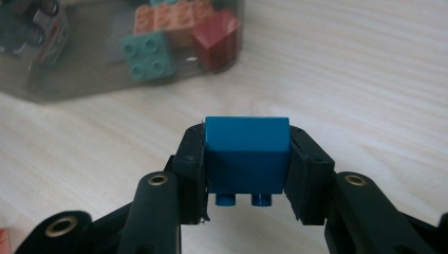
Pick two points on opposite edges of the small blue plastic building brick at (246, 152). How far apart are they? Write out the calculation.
Actual size ≈ 3.0 cm
Endpoints: (246, 192), (247, 117)
Size in pixels = sqrt((247 - 246)^2 + (192 - 117)^2) = 75 px
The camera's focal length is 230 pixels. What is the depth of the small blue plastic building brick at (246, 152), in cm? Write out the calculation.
Depth = focal length * actual size / size in pixels = 230 * 3.0 / 75 = 9.2 cm
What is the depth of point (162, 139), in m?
0.171
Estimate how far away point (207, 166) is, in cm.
8.8
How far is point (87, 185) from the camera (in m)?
0.164
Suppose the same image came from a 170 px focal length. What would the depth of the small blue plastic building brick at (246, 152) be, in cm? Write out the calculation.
Depth = focal length * actual size / size in pixels = 170 * 3.0 / 75 = 6.8 cm
